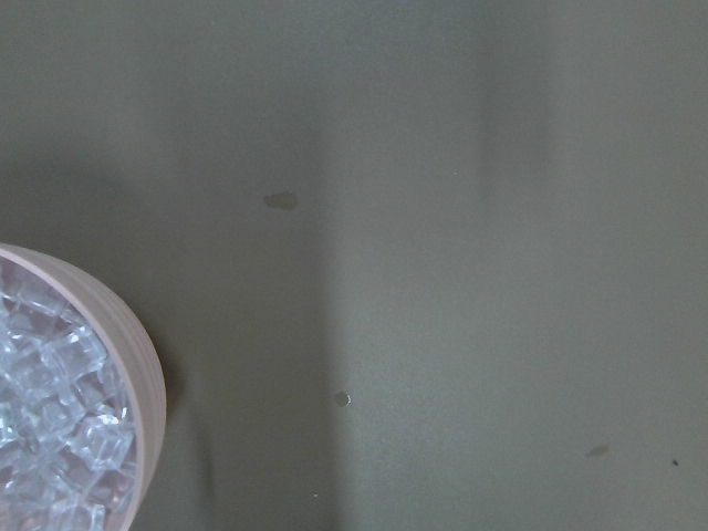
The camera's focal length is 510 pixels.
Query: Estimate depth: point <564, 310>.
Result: 32.3 centimeters.
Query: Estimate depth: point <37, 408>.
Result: Looks like 28.8 centimeters.
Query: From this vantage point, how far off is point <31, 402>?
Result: 28.8 centimeters or so.
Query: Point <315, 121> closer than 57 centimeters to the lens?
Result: yes
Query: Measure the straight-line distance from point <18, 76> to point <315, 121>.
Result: Somewhere around 19.7 centimeters.
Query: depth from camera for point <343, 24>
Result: Depth: 31.4 centimeters.
